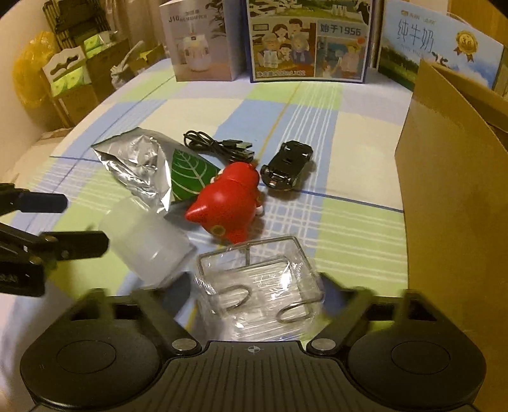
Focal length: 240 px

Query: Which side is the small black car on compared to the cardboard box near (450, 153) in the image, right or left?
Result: Left
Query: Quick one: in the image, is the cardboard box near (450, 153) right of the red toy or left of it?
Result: Right
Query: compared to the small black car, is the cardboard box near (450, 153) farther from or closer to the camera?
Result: Closer
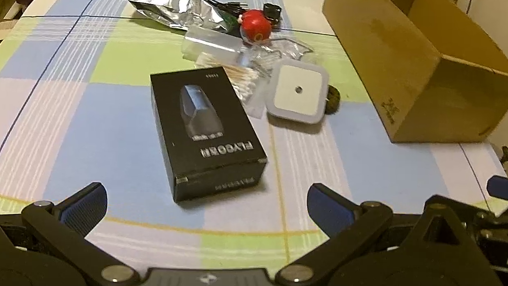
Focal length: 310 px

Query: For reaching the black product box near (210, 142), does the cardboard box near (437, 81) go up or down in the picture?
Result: Down
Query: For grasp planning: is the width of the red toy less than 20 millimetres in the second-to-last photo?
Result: Nope
